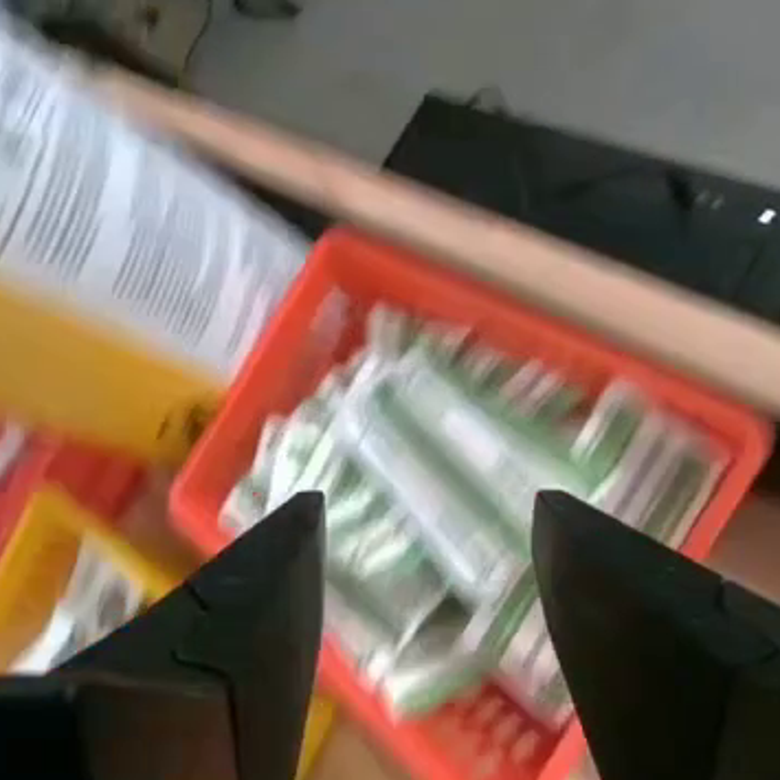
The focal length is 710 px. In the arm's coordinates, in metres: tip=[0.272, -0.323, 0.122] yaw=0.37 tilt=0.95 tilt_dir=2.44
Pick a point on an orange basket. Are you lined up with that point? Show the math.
Orange basket: pixel (477, 745)
Going straight down, the gripper lands at: (649, 616)
Error right in the image ≈ -0.038 m
Error up in the image ≈ -0.034 m
Image right, in the arm's axes = (cos(yaw), sin(yaw)) = (cos(0.37), sin(0.37)) = (0.932, 0.362)
Image up, in the arm's axes = (-sin(yaw), cos(yaw)) = (-0.362, 0.932)
Move = error right * image right + error up * image up = -0.038 * (0.932, 0.362) + (-0.034) * (-0.362, 0.932) = (-0.023, -0.045) m
Target = tip + move = (0.272, -0.323) + (-0.023, -0.045) = (0.249, -0.368) m
Length of the move = sqrt((-0.023)^2 + (-0.045)^2) = 0.051 m
Lined up (within 0.02 m)? 0.051 >= 0.02, so no
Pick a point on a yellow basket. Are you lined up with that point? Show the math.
Yellow basket: pixel (23, 589)
Going straight down, the gripper lands at: (649, 616)
Error right in the image ≈ -0.235 m
Error up in the image ≈ 0.021 m
Image right, in the arm's axes = (cos(yaw), sin(yaw)) = (cos(0.37), sin(0.37)) = (0.932, 0.362)
Image up, in the arm's axes = (-sin(yaw), cos(yaw)) = (-0.362, 0.932)
Move = error right * image right + error up * image up = -0.235 * (0.932, 0.362) + 0.021 * (-0.362, 0.932) = (-0.227, -0.065) m
Target = tip + move = (0.272, -0.323) + (-0.227, -0.065) = (0.045, -0.388) m
Length of the move = sqrt((-0.227)^2 + (-0.065)^2) = 0.236 m
Lined up (within 0.02 m)? 0.236 >= 0.02, so no
